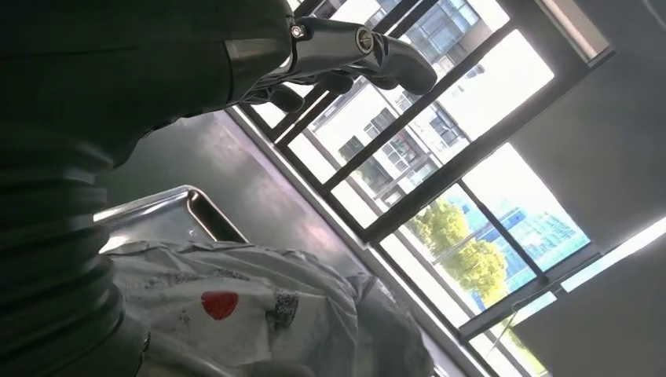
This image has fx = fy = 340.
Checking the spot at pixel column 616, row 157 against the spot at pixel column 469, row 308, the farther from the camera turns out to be the spot at pixel column 469, row 308.
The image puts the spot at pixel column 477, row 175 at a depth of 12.5 feet.
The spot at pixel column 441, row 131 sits 12.3 feet from the camera.
